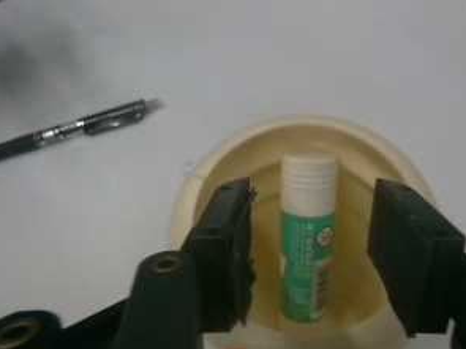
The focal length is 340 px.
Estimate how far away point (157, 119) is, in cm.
26.8
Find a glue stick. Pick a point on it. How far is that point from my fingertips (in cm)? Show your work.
Where the fingertips would meet: pixel (304, 209), depth ≈ 11.2 cm
Glue stick: pixel (308, 168), depth ≈ 14.4 cm
Forward = object depth − fingertip depth = 14.4 − 11.2 = 3.2 cm
Right of the fingertips ≈ 0.4 cm
Down from the fingertips ≈ -1.5 cm
Total distance = √(forward² + right² + down²) = √(3.2² + 0.4² + (-1.5)²) = 3.6 cm
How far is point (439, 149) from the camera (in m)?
0.242
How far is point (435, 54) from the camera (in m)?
0.284
